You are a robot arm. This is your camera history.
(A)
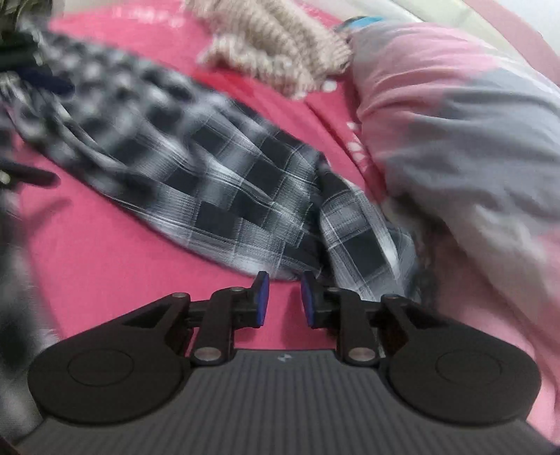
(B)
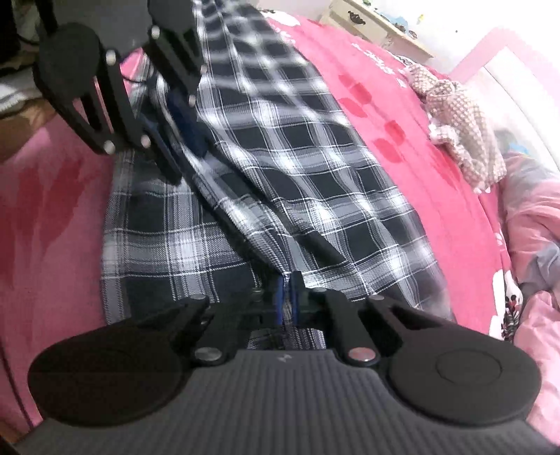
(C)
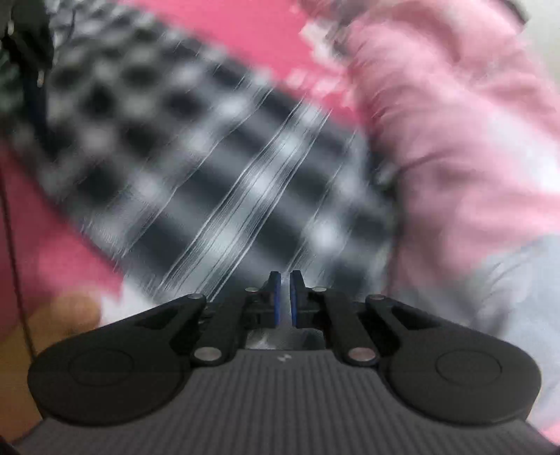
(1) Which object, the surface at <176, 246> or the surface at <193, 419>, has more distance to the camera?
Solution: surface at <176, 246>
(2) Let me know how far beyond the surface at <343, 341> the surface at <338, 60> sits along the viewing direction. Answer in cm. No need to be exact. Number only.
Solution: 23
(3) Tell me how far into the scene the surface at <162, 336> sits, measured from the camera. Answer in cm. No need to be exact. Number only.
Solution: 6
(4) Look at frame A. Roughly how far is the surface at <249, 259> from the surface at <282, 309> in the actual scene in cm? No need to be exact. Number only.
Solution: 4
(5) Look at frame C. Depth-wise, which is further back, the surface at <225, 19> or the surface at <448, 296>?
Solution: surface at <225, 19>
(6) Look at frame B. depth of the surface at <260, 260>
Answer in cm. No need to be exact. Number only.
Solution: 17
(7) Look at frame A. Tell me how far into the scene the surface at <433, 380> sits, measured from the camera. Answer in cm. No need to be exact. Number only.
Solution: 4
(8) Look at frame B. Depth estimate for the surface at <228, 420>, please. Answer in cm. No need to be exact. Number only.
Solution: 4
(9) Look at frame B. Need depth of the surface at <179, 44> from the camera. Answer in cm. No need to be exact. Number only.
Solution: 15
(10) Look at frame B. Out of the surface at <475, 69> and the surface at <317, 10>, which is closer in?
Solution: surface at <475, 69>
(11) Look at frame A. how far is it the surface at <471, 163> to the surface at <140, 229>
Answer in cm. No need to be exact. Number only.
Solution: 25
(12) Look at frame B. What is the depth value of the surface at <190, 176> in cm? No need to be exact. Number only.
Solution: 18
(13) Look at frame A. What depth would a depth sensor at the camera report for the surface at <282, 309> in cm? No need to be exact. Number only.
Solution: 17
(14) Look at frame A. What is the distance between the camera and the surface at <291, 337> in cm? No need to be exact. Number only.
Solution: 17
